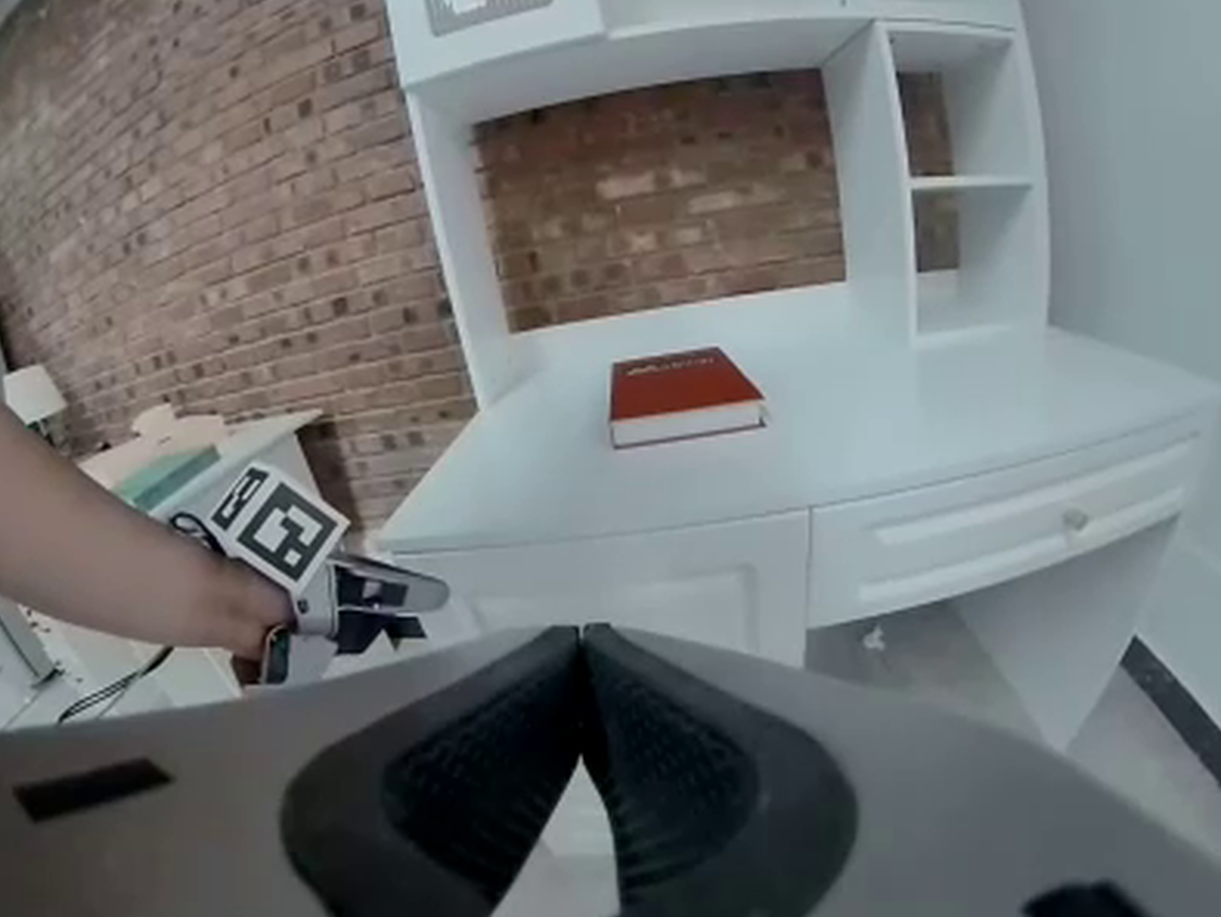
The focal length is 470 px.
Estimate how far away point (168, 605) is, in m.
0.242
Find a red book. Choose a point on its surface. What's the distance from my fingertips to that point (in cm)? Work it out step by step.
Where the fingertips would meet: at (552, 628), depth: about 10.7 cm
Red book: at (689, 391), depth: about 56.0 cm
Ahead = object depth - fingertip depth = 56.0 - 10.7 = 45.3 cm
Right of the fingertips: about 13.7 cm
Down from the fingertips: about -7.2 cm
Straight-line distance = sqrt(ahead^2 + right^2 + down^2) = sqrt(45.3^2 + 13.7^2 + (-7.2)^2) = 47.9 cm
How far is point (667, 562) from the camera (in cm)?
39.5
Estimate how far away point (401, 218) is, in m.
0.957
